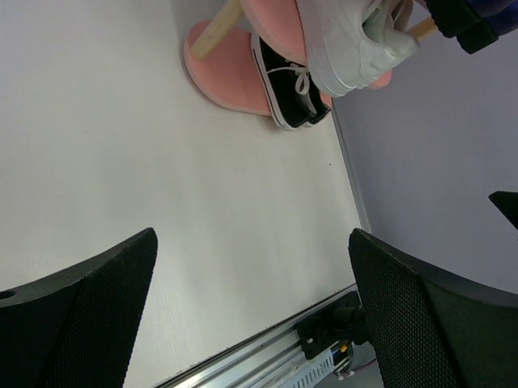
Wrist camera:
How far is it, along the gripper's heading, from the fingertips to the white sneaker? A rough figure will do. Approximately 34 centimeters.
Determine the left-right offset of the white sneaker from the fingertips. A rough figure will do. 14 centimeters to the right.
